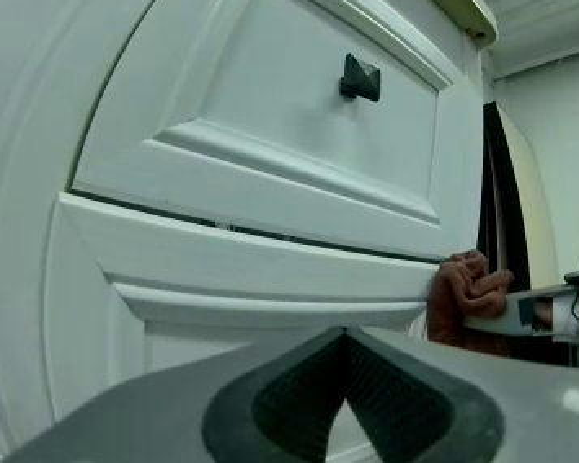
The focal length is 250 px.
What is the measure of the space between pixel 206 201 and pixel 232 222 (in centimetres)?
1.7

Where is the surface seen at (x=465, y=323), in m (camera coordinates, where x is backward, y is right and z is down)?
(-0.165, 0.140, 0.080)

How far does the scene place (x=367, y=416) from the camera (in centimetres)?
9.0

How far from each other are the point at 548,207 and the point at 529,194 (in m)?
0.582

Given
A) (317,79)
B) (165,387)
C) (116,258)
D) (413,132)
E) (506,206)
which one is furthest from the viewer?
(506,206)

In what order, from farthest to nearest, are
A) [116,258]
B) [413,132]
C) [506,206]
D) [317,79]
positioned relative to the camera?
[506,206], [413,132], [317,79], [116,258]

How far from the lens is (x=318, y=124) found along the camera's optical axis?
0.499 feet

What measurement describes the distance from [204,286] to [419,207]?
0.171 metres

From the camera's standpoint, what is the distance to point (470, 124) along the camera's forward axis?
8.48 inches

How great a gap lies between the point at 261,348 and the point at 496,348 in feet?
0.624

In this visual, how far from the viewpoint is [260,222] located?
13.6 centimetres

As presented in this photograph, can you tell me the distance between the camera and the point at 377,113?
0.556ft

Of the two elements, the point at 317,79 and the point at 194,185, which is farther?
the point at 317,79

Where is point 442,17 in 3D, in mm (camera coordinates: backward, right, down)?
(-198, 180, -267)

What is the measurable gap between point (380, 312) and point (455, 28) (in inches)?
14.22

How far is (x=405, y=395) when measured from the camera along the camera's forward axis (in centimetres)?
6.8

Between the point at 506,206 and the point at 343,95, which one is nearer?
the point at 343,95

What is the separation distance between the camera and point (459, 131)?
8.12 inches

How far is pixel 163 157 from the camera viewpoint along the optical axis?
0.378 feet

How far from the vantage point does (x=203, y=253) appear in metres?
0.123

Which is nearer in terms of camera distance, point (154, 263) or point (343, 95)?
point (154, 263)

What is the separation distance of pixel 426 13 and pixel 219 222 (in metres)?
0.308

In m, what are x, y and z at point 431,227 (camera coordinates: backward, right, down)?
(-0.193, 0.124, -0.002)
